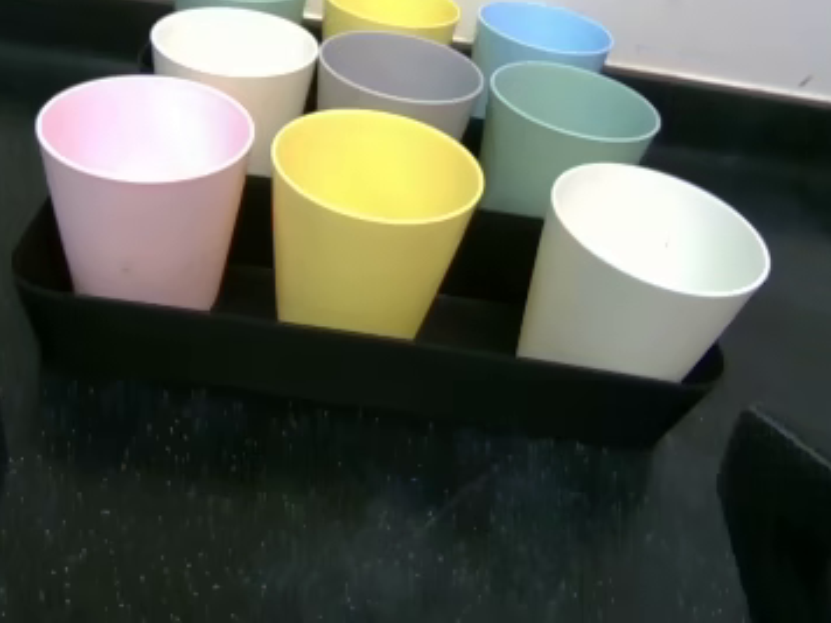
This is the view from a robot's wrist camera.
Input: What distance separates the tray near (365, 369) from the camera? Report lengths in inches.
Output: Around 10.7 inches.
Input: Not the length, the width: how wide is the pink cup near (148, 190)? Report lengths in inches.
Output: It's about 2.6 inches across.
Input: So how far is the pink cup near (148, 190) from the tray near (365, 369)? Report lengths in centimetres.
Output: Somewhere around 10.0 centimetres.
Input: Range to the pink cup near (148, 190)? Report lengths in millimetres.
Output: Looks like 242 millimetres.
